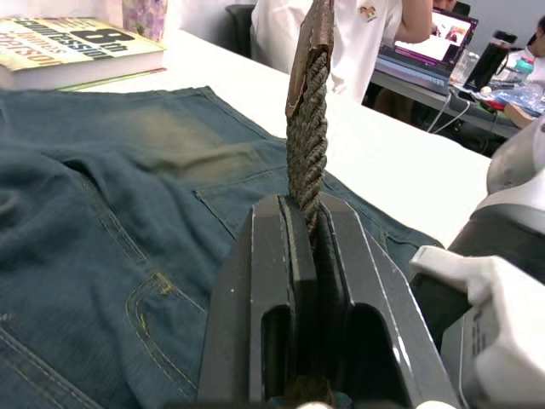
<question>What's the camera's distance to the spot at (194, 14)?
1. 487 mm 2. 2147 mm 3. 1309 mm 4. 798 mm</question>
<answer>4</answer>
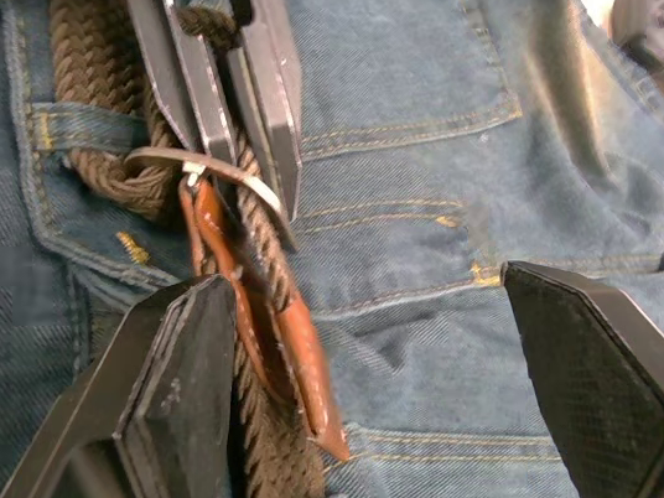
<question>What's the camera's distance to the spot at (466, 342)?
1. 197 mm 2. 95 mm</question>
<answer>1</answer>
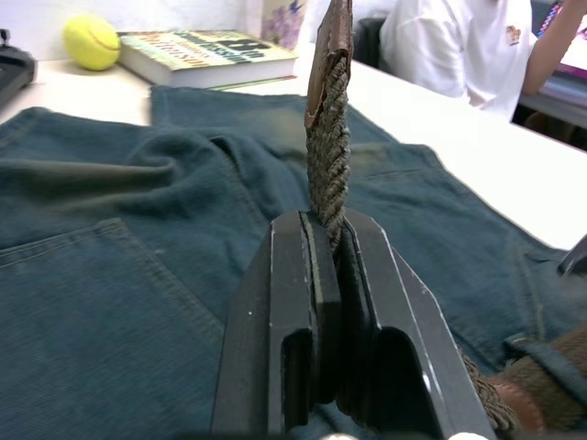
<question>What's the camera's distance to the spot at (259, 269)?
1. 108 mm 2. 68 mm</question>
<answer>2</answer>
